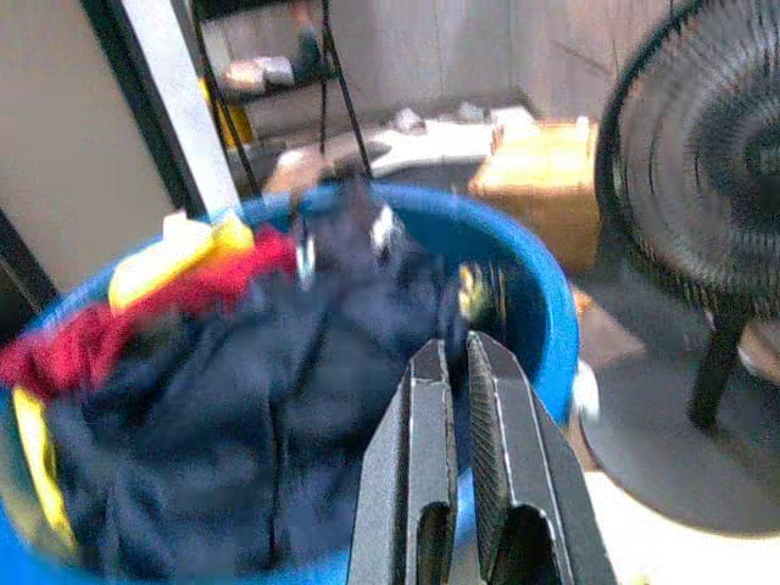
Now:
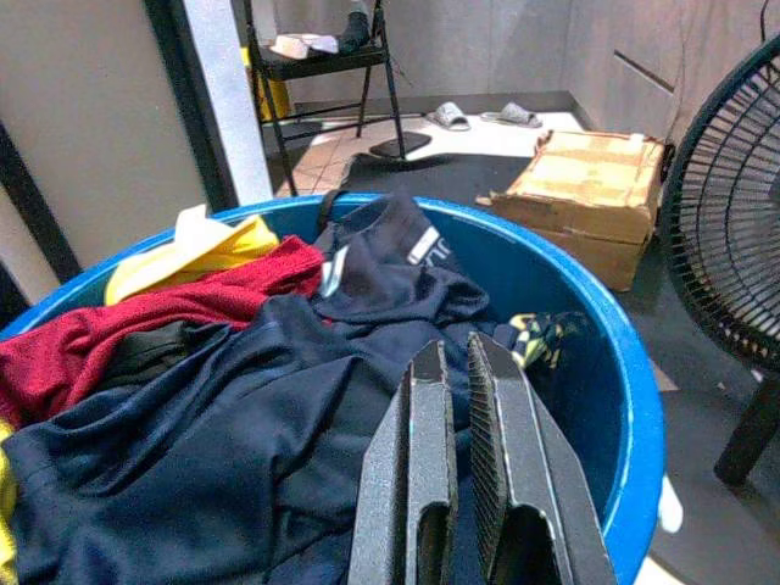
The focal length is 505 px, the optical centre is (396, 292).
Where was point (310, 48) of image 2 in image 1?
[264, 70]
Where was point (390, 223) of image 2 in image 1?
[350, 208]
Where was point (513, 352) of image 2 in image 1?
[464, 297]
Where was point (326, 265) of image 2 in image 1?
[299, 249]
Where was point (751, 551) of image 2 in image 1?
[723, 481]
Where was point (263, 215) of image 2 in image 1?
[237, 214]
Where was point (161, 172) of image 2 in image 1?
[134, 203]
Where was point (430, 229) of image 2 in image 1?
[386, 208]
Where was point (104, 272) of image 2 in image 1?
[106, 273]
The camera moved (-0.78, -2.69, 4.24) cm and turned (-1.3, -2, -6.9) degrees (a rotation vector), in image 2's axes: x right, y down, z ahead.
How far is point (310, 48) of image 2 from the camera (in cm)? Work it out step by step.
In image 1: (264, 70)
Lens distortion: small
Without the rotation = (264, 70) rotated by (1.3, 2, 6.9) degrees = (310, 45)
Parallax in y = 45 - 48 = -3 px, too small to triangulate
Depth ≈ 139.1 cm
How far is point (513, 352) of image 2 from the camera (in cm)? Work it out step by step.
In image 1: (464, 297)
Lens distortion: small
Without the rotation = (464, 297) rotated by (1.3, 2, 6.9) degrees = (482, 295)
Parallax in y = 295 - 352 = -57 px
Pixels from centre = 295 - 292 = 3 px
Depth = (focal length · move down - pixels from centre · move ahead) / parallax = (505 · (-2.69) - 3 · 4.24) / (-57) = (-1358.45 - 12.72) / (-57) = -1371.17 / (-57) = 24.1 cm
